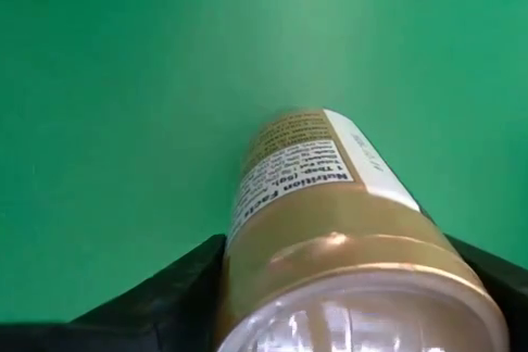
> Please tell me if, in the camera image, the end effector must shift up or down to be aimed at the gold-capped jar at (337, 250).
Up
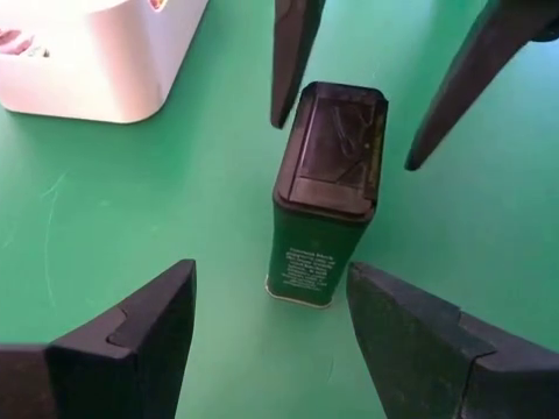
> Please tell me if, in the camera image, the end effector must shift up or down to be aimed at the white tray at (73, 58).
Up
